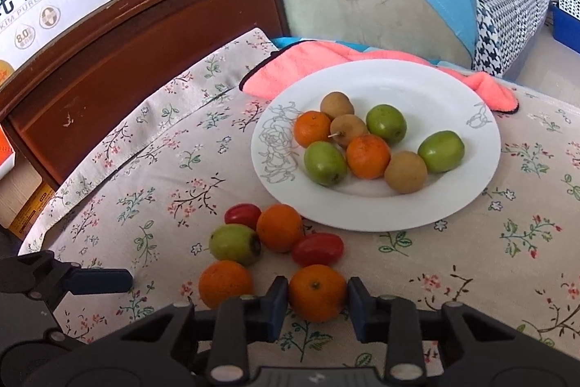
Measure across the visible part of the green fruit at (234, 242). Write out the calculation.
True size ≈ 3.4 cm
Opposite edges: (210, 237), (261, 249)
Size in pixels = √((261 - 210)² + (249 - 237)²) = 52 px
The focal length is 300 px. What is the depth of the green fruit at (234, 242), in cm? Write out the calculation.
Distance = focal length × true size / size in pixels = 300 × 3.4 / 52 = 19.6 cm
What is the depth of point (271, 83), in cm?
30.4
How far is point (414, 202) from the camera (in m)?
0.189
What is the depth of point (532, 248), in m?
0.163
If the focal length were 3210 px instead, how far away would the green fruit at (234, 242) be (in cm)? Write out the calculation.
Distance = focal length × true size / size in pixels = 3210 × 3.4 / 52 = 209.9 cm
